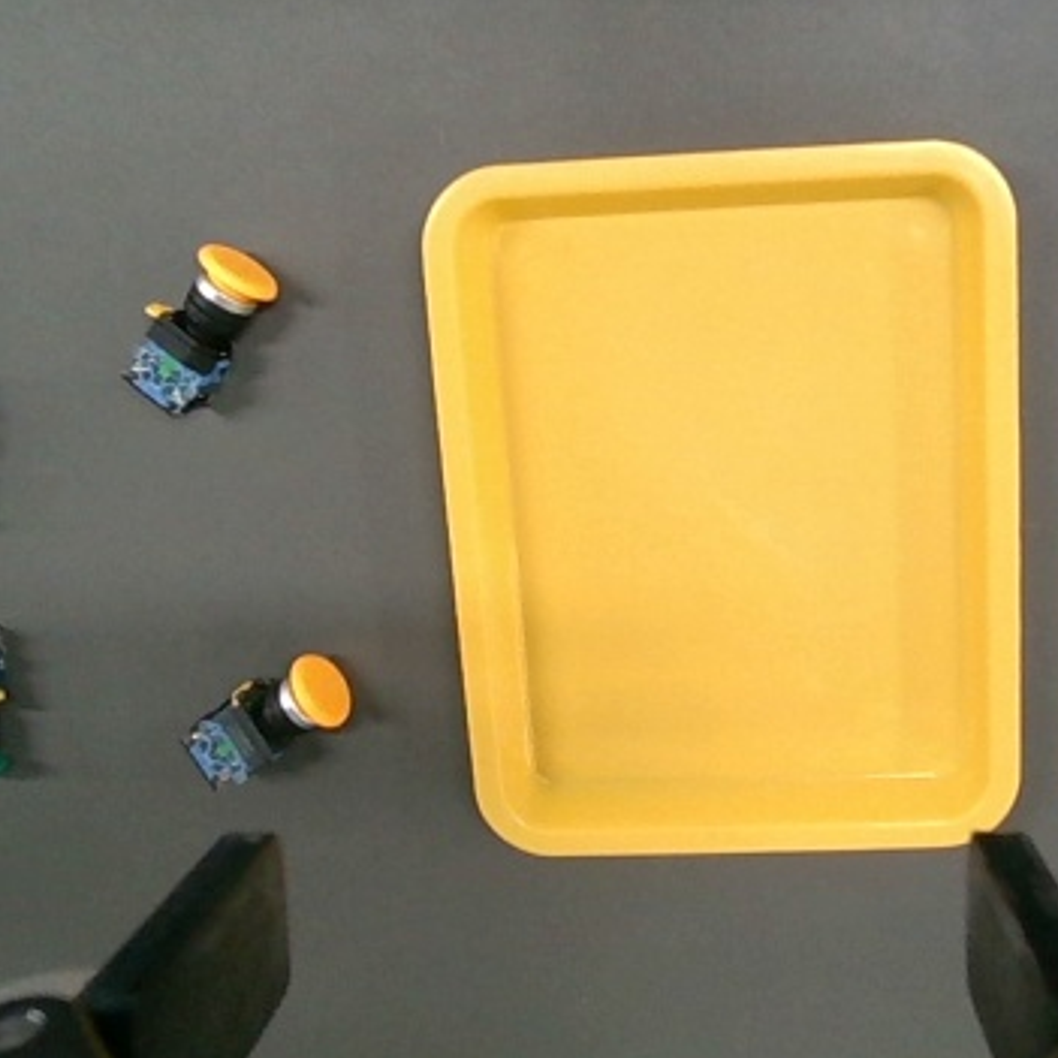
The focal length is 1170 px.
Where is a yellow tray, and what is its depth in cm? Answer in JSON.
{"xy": [727, 501], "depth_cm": 56.9}
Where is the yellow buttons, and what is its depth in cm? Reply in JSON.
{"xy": [194, 330], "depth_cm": 54.7}
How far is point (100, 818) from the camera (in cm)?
62.8
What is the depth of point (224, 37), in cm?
54.5
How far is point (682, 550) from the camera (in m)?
0.57
